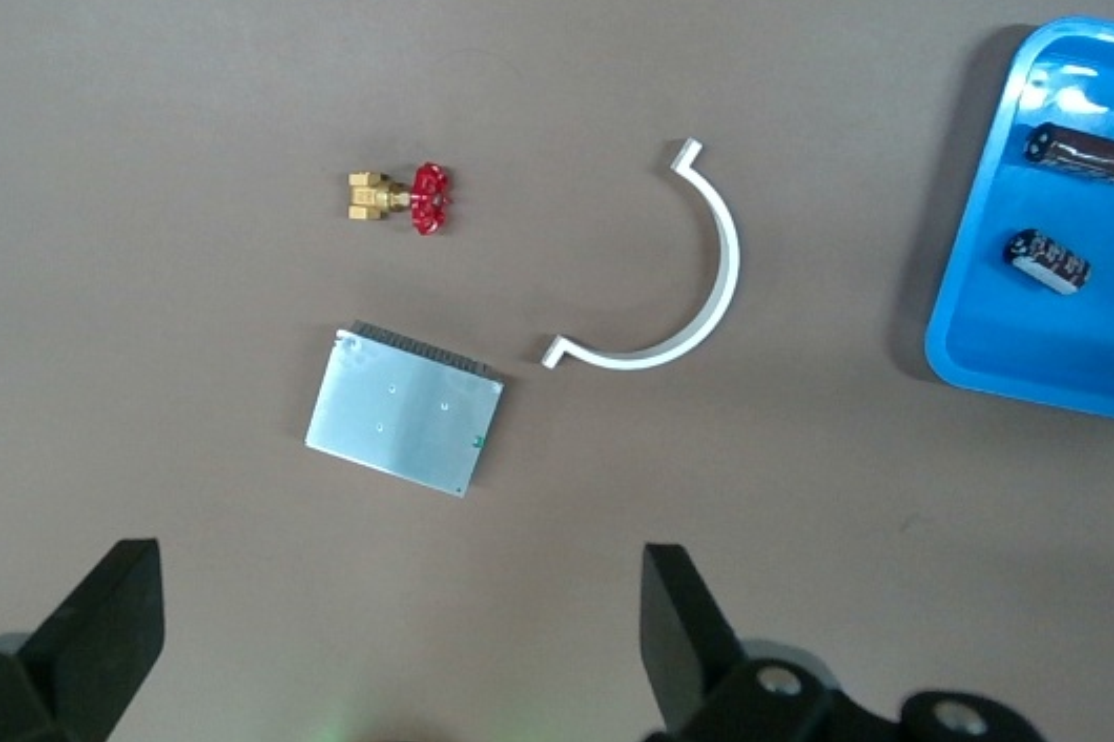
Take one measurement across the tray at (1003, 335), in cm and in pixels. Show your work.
Real size ≈ 25.0 cm
Edges: (1021, 45), (1021, 398)
Size in the image = 398 - 45 = 353 px
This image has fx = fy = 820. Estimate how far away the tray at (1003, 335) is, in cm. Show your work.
Depth = focal length · real size / size in the image = 820 · 25.0 / 353 = 58.1 cm
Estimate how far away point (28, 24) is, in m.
0.620
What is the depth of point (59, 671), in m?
0.115
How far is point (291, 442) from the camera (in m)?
0.671
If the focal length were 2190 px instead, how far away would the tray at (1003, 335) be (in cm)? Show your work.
Depth = focal length · real size / size in the image = 2190 · 25.0 / 353 = 155.1 cm
